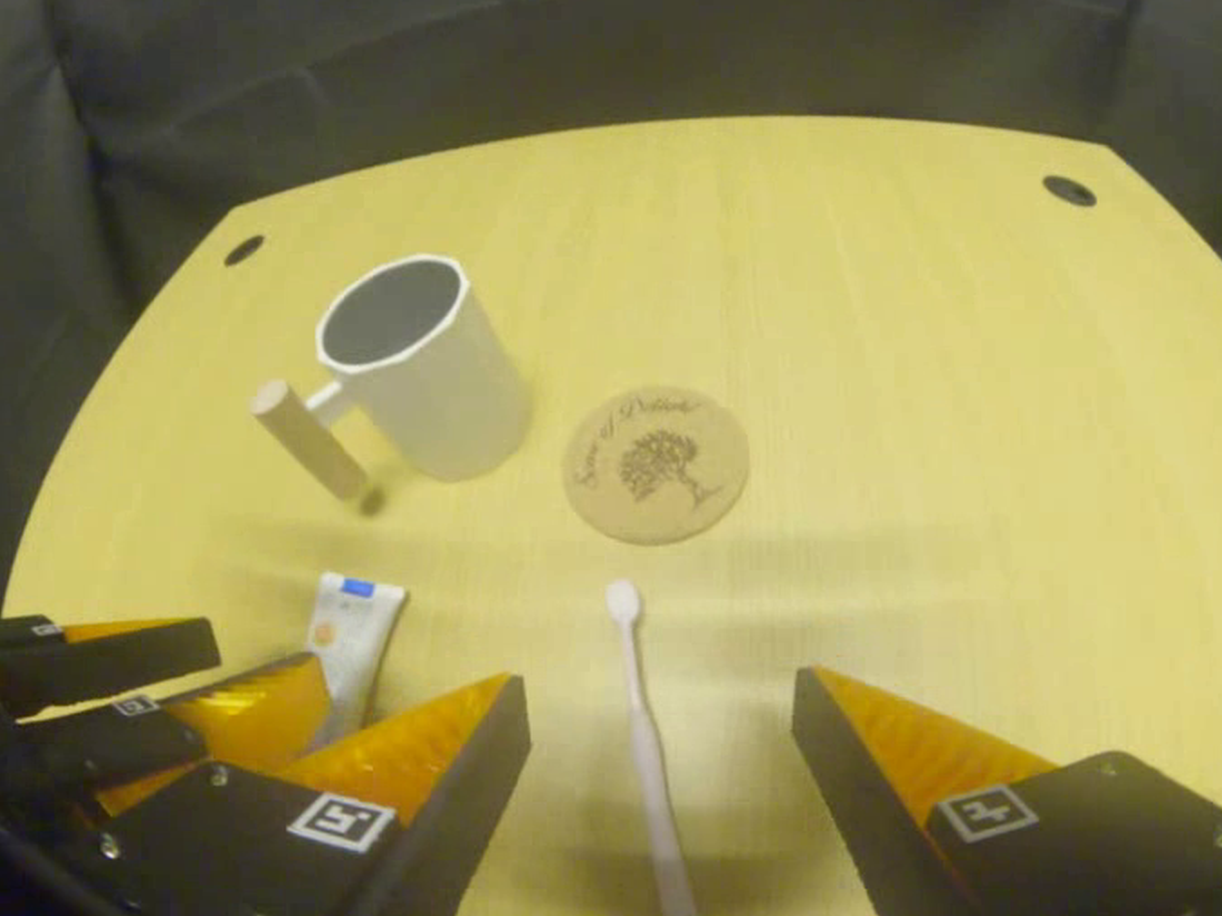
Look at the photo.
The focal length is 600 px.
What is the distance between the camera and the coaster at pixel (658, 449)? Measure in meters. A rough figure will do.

0.26

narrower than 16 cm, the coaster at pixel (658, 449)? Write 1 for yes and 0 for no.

1

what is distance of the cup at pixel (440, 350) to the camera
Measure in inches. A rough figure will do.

8

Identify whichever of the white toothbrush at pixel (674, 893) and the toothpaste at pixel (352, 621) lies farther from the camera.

toothpaste

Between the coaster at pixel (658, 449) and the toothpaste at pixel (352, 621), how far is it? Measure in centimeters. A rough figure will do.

16

